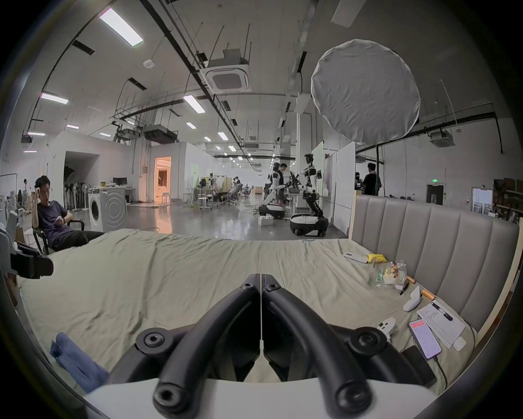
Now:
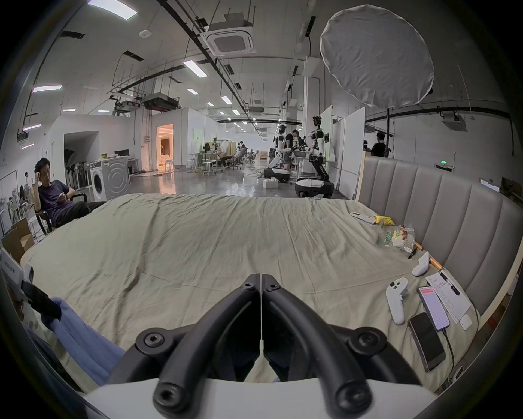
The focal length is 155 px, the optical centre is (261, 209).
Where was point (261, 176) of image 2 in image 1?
[256, 213]
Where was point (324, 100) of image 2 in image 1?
[316, 135]
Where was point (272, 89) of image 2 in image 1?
[267, 125]
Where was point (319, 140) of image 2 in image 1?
[311, 177]
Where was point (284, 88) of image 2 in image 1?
[278, 124]
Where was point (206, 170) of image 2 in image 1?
[202, 206]
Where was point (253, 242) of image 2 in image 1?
hidden
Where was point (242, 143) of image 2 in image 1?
[237, 179]
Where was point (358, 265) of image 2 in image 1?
[348, 309]
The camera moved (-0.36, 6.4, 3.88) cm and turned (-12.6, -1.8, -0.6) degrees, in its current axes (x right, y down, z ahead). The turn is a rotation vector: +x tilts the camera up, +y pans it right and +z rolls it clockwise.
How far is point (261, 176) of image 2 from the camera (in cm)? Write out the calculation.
Match in image 1: (256, 213)
Lens distortion: small
Corrected for the turn = (256, 213) rotated by (12.6, 1.8, 0.6) degrees = (261, 179)
Parallax in y = 179 - 176 = 3 px, too small to triangulate
Depth ~ 489.9 cm
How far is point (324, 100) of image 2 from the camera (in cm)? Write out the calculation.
Match in image 1: (316, 135)
Lens distortion: too large to triangulate
Depth ~ 485.5 cm
